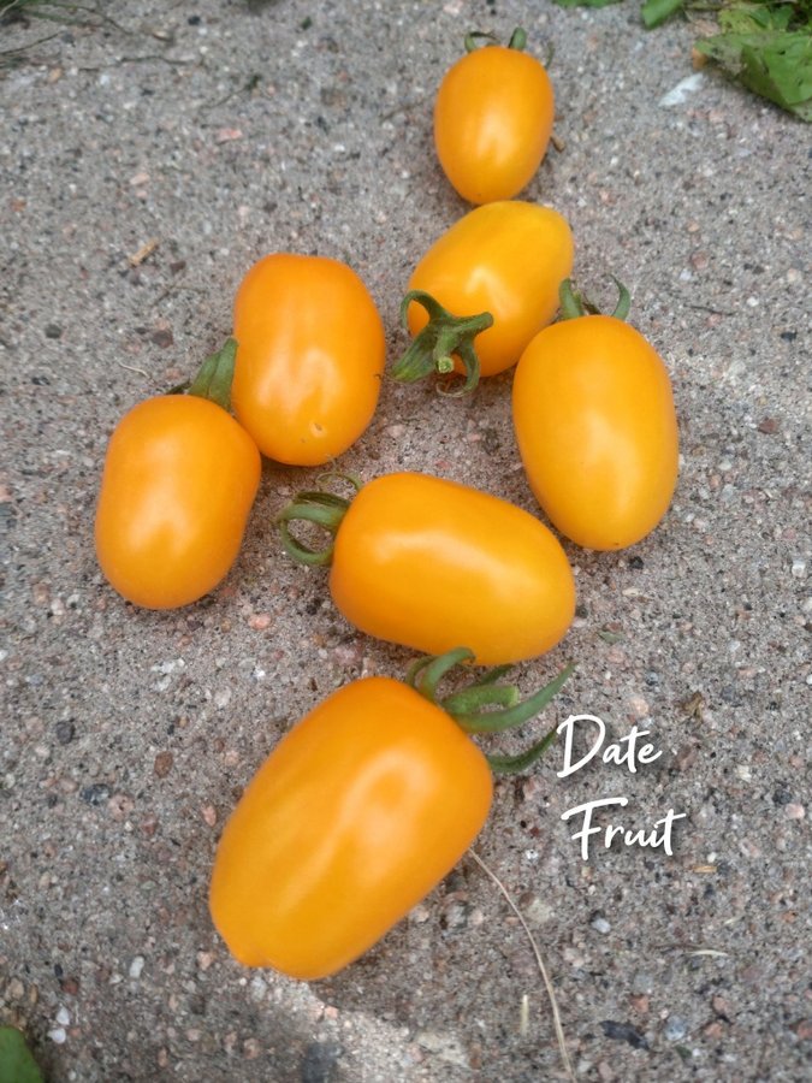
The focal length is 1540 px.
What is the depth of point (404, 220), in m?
0.251
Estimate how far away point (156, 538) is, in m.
0.198
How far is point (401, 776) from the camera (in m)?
0.179
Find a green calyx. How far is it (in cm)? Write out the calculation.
Pixel: (487, 703)
Edges: (413, 663), (553, 738)
Size in pixels = sqrt((553 - 413)^2 + (738 - 663)^2) = 159 px
Real size: about 1.9 cm
Depth = focal length * real size / size in pixels = 1540 * 1.9 / 159 = 18.4 cm
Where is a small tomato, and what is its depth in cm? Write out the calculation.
Pixel: (361, 817)
Edges: (231, 951), (570, 666)
Size in pixels = sqrt((570 - 231)^2 + (951 - 666)^2) = 443 px
Real size: about 5.2 cm
Depth = focal length * real size / size in pixels = 1540 * 5.2 / 443 = 18.1 cm
